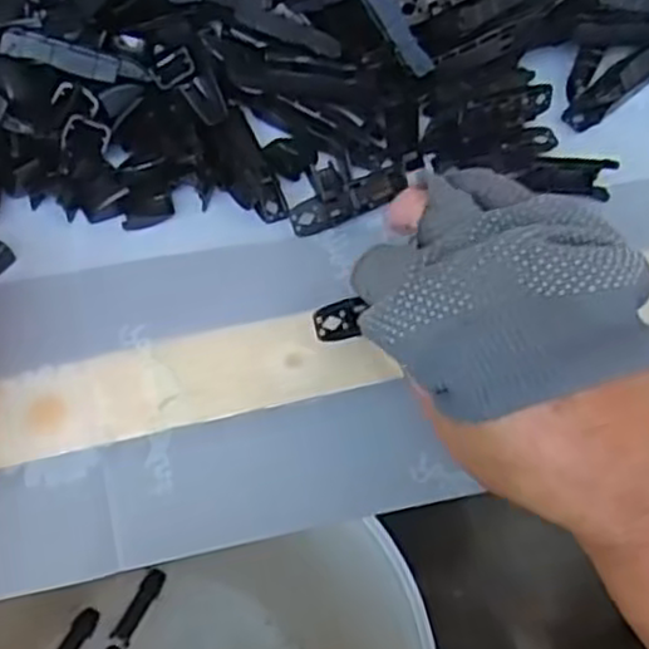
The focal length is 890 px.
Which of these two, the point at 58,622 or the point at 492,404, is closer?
the point at 492,404

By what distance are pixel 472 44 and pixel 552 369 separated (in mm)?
182

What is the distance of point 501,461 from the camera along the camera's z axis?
30.0 centimetres

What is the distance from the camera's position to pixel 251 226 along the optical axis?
38.4 cm

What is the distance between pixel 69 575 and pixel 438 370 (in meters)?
0.16

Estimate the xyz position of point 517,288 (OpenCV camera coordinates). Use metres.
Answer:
(0.064, -0.012, 0.300)

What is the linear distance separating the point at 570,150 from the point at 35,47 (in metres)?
0.24

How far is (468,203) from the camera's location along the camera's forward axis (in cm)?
33.2

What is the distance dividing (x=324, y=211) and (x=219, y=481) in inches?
4.91

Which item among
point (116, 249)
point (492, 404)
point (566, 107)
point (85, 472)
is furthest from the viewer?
point (566, 107)

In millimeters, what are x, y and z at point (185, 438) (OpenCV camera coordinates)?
(-54, 44, 343)

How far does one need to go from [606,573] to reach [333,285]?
152 millimetres

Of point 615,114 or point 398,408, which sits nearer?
point 398,408

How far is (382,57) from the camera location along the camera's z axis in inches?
15.52

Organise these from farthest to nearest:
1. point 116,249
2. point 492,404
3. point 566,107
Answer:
point 566,107 > point 116,249 > point 492,404

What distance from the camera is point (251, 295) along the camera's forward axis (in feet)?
1.22

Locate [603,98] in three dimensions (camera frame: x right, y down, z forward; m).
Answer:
(0.130, -0.106, 0.423)

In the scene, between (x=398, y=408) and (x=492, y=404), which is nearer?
(x=492, y=404)

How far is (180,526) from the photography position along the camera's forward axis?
34.2cm

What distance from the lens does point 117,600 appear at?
0.77 meters

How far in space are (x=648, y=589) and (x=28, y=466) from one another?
219mm

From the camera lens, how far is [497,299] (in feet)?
0.98

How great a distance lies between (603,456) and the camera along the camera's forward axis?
0.28 meters
